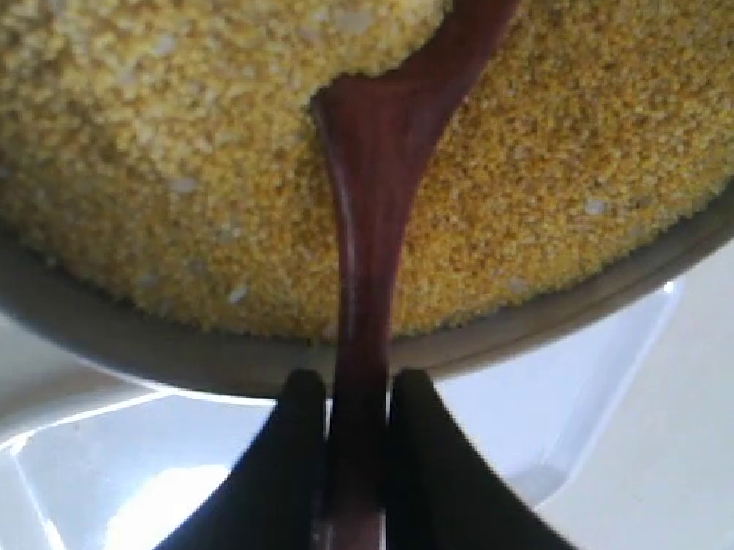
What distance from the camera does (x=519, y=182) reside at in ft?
0.393

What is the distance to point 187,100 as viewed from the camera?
91 mm

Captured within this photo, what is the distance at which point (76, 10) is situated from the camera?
0.256 ft

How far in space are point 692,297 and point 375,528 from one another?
245 millimetres

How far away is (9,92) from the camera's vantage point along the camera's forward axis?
0.082 metres

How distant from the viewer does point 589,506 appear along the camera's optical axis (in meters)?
0.441

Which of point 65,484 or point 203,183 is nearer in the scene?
point 203,183

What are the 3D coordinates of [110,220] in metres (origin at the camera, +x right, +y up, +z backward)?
(-0.036, 0.008, -0.100)

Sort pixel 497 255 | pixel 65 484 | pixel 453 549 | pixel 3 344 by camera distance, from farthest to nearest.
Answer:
pixel 65 484
pixel 3 344
pixel 497 255
pixel 453 549

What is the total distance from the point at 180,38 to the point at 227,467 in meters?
0.191

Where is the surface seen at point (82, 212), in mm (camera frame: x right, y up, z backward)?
(-39, 8, -98)

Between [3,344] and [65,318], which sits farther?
[3,344]

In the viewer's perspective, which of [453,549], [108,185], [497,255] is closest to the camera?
[453,549]

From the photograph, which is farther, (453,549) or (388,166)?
(388,166)

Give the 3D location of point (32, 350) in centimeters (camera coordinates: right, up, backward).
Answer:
(-8.2, -1.8, -17.9)

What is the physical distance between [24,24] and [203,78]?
2.1cm

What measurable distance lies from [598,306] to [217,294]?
0.071 metres

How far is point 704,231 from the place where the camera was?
13.9cm

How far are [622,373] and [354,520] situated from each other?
0.257 metres

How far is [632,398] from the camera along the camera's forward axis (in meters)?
0.355

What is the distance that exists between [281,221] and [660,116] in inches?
2.65

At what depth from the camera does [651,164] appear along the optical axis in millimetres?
128

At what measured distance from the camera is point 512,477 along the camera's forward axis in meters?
0.361
